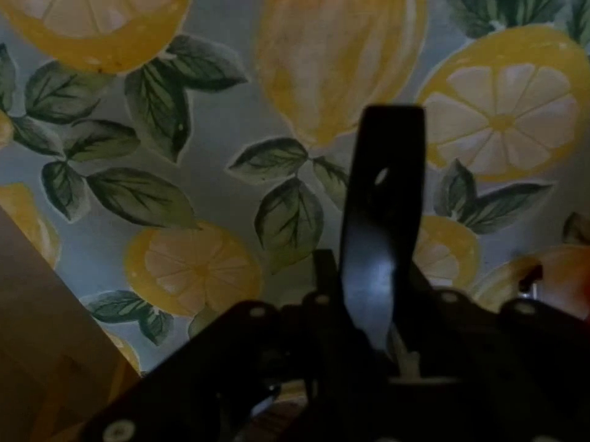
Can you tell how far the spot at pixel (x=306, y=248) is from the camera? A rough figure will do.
Roughly 260 mm
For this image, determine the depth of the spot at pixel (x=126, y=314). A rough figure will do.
Roughly 285 mm
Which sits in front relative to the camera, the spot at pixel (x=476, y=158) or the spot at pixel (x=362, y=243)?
The spot at pixel (x=362, y=243)
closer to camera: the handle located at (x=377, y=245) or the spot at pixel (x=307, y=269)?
The handle located at (x=377, y=245)
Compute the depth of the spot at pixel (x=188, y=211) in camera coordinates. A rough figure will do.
Roughly 238 mm
